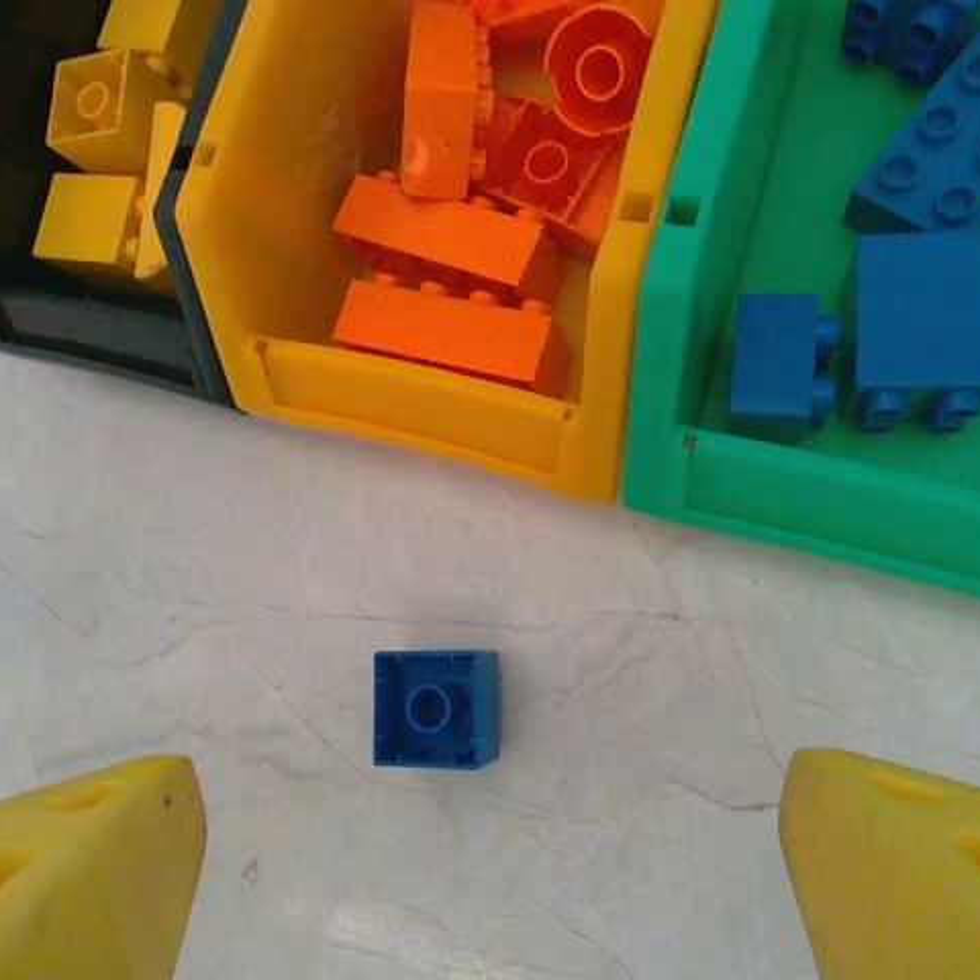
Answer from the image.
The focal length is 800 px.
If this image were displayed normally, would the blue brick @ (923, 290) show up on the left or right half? right
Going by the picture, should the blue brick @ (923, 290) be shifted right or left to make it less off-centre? left
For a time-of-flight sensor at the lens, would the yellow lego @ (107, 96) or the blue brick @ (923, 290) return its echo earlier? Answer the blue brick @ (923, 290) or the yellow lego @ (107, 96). the blue brick
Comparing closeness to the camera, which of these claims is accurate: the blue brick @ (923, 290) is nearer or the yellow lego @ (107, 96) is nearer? the blue brick is nearer
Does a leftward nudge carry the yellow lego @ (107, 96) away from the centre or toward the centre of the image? away from the centre
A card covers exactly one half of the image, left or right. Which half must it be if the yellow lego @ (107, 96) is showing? right
